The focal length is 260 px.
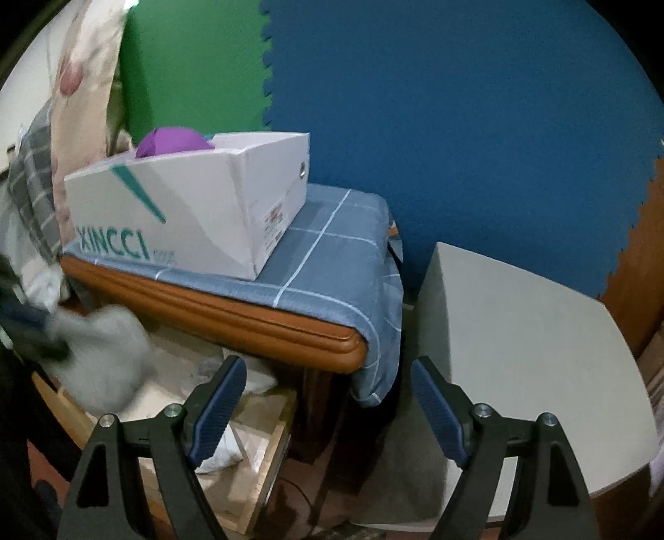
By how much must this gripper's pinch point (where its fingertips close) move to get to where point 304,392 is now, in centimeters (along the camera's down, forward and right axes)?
(8.8, 15.5, -2.8)

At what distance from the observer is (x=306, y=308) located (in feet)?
0.633

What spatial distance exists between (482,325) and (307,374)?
0.200m

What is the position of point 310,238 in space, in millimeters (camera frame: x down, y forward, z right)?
(-57, 295, -20)

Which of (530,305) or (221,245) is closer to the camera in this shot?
(221,245)

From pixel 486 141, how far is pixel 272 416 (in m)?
0.603

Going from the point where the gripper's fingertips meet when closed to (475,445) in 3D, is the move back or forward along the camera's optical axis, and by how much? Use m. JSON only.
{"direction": "back", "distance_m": 0.072}

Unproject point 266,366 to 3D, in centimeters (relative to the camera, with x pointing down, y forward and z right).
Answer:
(11.8, 35.9, -9.1)

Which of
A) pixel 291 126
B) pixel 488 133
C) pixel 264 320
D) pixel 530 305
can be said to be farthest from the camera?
pixel 291 126

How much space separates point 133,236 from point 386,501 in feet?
1.317

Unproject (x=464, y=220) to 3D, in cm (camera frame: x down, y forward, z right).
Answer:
(-14.1, 47.1, 28.9)

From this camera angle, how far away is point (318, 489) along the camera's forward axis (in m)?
0.431

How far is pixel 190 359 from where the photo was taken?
38.9 cm

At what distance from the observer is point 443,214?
483 millimetres

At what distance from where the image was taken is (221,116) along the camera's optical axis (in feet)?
1.653

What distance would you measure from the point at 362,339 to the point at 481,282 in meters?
0.235

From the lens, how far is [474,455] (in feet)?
0.172

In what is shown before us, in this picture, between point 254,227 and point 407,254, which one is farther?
point 407,254

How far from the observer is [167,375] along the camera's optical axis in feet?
1.161

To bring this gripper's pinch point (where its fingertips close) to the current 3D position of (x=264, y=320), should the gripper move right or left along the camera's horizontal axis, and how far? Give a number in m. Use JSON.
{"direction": "left", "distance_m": 0.049}

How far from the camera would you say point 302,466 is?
472 mm

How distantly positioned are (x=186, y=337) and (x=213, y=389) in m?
0.409

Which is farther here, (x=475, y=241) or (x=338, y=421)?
(x=338, y=421)

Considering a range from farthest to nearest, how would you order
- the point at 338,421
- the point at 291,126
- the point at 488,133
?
the point at 338,421, the point at 291,126, the point at 488,133

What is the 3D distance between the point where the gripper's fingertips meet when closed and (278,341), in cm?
6.8

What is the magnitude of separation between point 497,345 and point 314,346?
0.193m

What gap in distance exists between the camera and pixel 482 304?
276 millimetres
